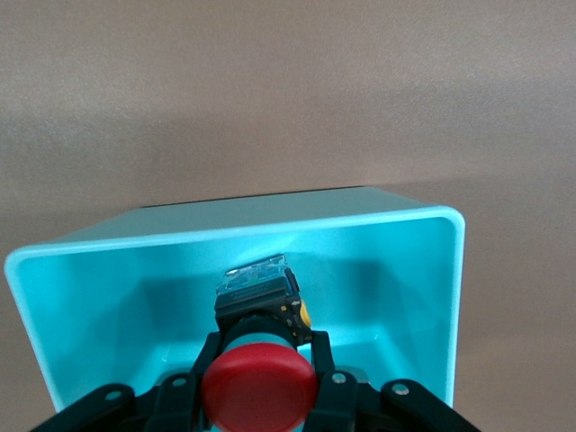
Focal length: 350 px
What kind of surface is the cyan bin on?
a brownish-grey surface
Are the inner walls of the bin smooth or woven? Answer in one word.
smooth
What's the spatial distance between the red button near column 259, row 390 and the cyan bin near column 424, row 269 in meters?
Approximately 0.074 m
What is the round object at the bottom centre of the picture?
It is a red, dome-shaped piece that looks like a button or cap.
